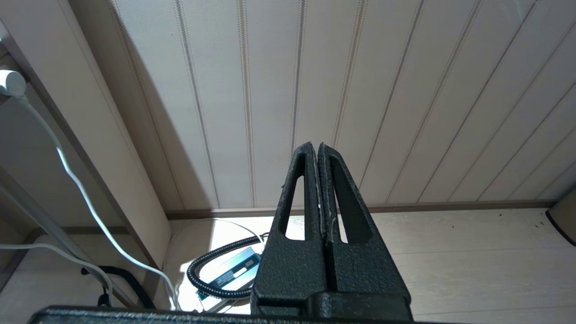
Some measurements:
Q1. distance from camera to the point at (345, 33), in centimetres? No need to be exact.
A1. 59 centimeters

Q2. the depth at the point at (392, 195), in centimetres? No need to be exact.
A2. 96 centimeters

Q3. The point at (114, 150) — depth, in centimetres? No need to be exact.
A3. 66 centimeters

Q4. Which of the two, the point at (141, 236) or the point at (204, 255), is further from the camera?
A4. the point at (204, 255)

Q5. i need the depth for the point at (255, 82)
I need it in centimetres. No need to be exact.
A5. 67 centimeters

